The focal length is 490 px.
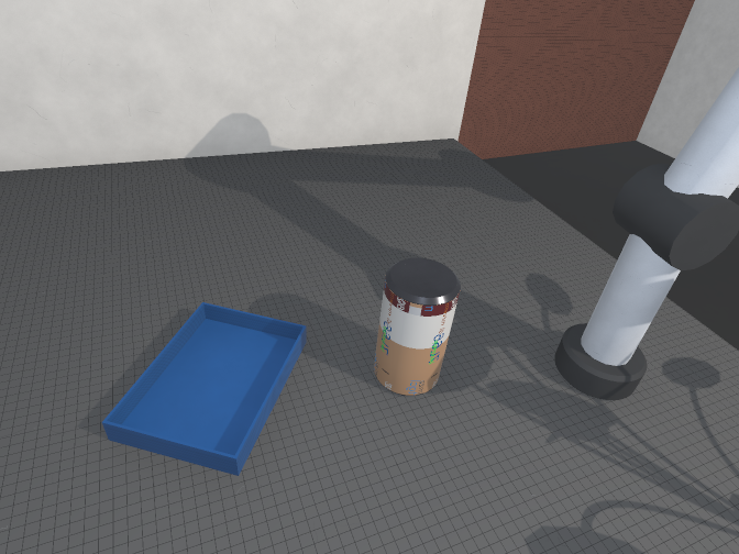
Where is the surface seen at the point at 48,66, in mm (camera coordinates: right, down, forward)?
(-459, -301, 709)

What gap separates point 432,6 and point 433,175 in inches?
11.64

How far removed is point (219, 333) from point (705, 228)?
1.477ft

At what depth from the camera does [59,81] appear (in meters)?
0.725

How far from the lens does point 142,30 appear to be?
0.726m

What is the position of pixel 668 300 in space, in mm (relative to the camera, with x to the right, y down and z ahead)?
(390, 31, 636)

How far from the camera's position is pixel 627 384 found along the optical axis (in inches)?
18.59

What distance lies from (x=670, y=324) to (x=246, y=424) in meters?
0.508

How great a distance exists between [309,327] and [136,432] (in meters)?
0.202

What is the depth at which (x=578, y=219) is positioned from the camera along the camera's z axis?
100.70 inches

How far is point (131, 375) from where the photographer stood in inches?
18.39

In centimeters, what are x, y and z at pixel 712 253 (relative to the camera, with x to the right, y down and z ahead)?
(27.9, -1.9, 39.6)

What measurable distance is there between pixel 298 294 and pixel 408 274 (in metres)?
0.199

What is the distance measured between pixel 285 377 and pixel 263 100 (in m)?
0.563

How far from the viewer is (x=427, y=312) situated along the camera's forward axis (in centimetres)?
40.6

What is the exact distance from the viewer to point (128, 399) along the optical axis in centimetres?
42.2

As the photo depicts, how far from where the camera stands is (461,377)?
499mm

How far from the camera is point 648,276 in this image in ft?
1.374
